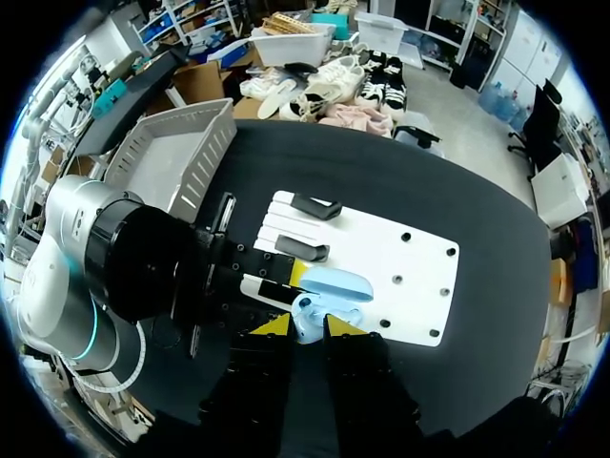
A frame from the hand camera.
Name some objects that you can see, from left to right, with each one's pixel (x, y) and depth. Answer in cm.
1. gray plastic basket: [170, 159], 36.1 cm
2. white sneaker: [312, 103], 57.7 cm
3. pink shoe: [337, 114], 52.1 cm
4. white sneaker: [344, 72], 61.4 cm
5. black and white sneaker: [372, 94], 60.3 cm
6. pink shoe: [380, 124], 53.6 cm
7. black and white sneaker: [394, 104], 58.6 cm
8. white plastic board: [411, 272], 24.8 cm

